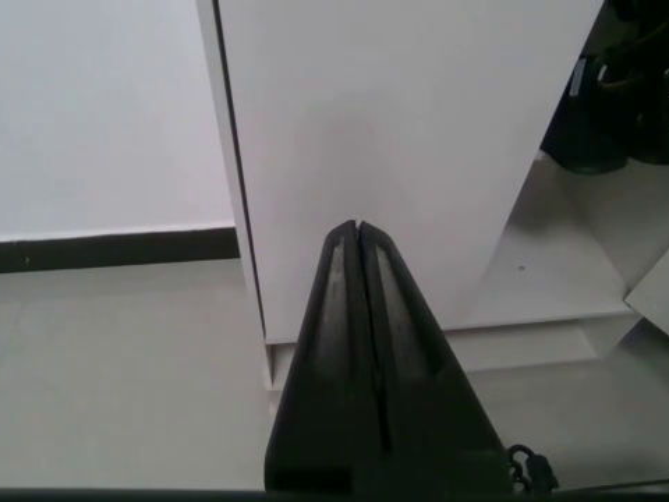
farthest of point (626, 137) and the floor seen at (59, 377): The floor seen at (59, 377).
point (181, 55) or point (468, 180) in front: Point (468, 180).
point (344, 38) depth (from camera): 0.241 m.
point (587, 477) distance from viewpoint: 0.506 m.
point (644, 363) z distance from camera: 0.596 m.
